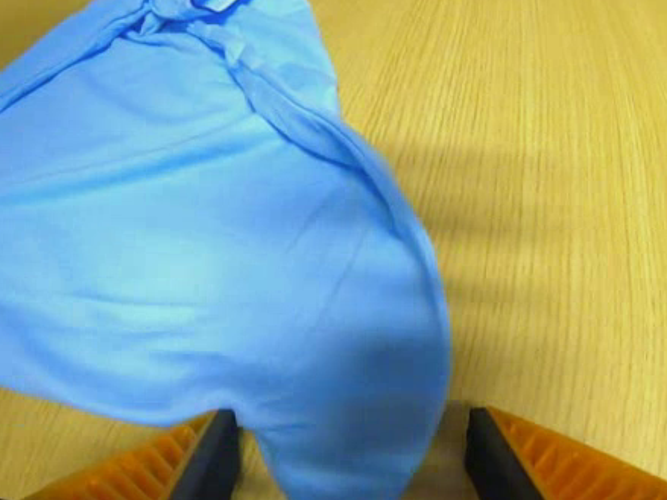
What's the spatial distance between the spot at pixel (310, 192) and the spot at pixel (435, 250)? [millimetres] Roughly 53 mm.
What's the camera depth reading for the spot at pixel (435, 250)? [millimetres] Roughly 165 mm.
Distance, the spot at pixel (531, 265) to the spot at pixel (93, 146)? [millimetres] Roughly 200 mm.
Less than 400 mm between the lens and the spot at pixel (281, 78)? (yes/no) Yes.
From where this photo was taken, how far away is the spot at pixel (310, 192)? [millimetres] Roughly 182 mm.
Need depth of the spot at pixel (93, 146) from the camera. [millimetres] Roughly 209 mm.
